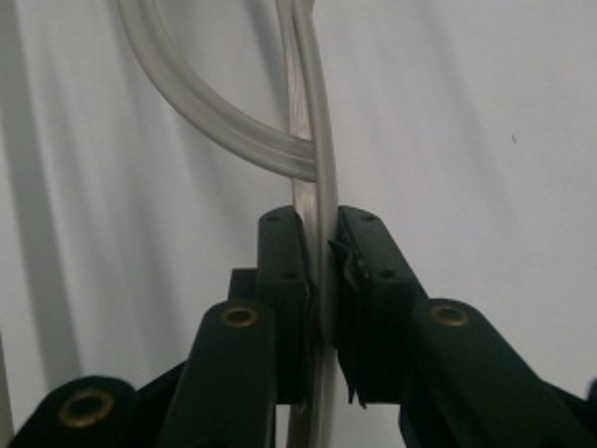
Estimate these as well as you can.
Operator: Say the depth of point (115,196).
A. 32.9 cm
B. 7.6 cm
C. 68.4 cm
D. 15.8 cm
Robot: D
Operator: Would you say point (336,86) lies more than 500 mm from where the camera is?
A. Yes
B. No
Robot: B
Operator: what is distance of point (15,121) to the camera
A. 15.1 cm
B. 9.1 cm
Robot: A
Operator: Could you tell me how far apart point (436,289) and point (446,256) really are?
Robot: 1.6 cm
